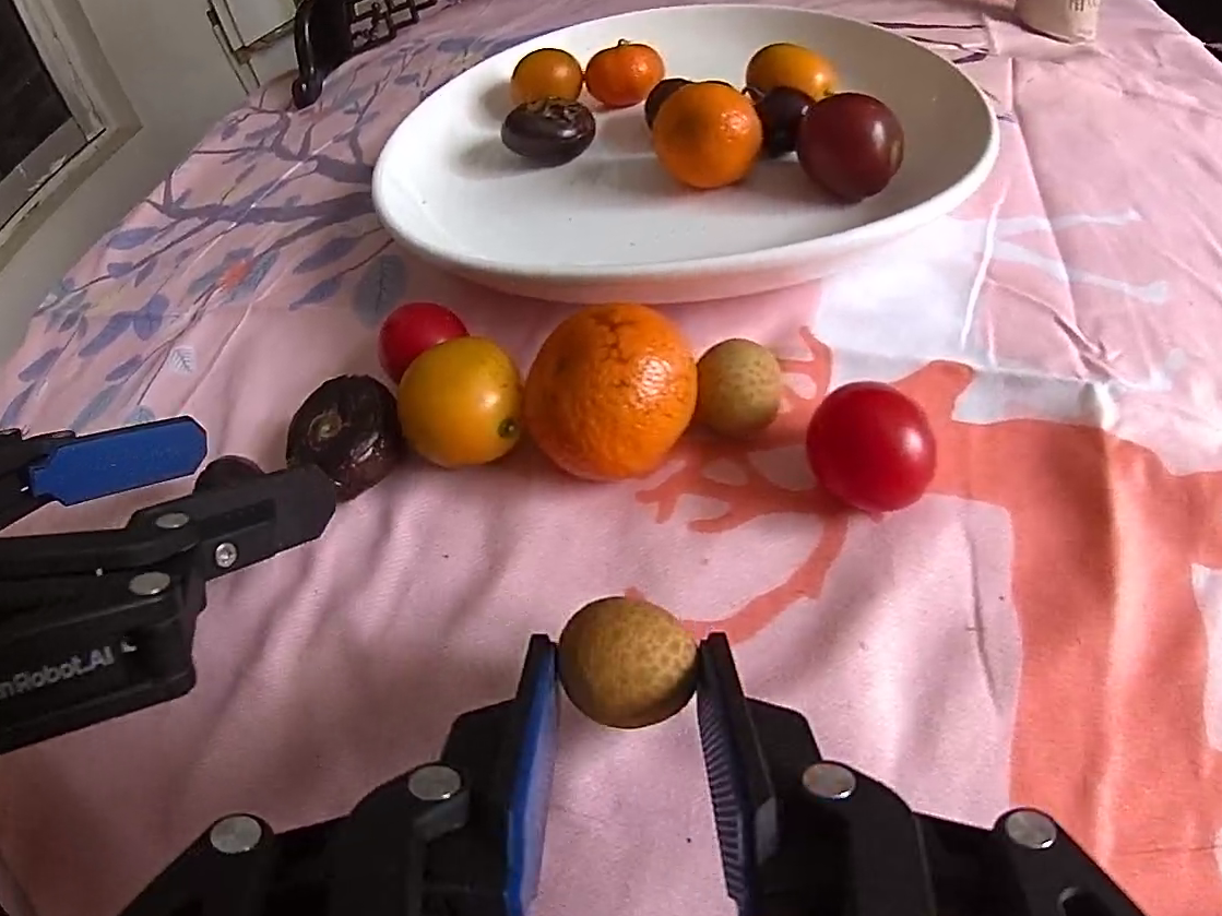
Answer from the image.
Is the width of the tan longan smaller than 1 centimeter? No.
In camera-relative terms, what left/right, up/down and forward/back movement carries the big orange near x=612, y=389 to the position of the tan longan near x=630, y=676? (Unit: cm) Right by 0.4 centimeters, down by 5.4 centimeters, back by 4.4 centimeters.
